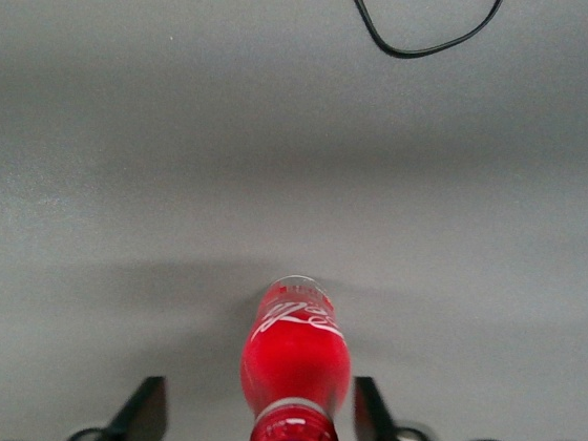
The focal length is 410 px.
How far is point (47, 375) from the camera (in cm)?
29.9
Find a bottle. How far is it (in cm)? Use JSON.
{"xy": [294, 364], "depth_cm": 15.0}
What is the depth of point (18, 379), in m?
0.300
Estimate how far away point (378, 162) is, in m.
0.280
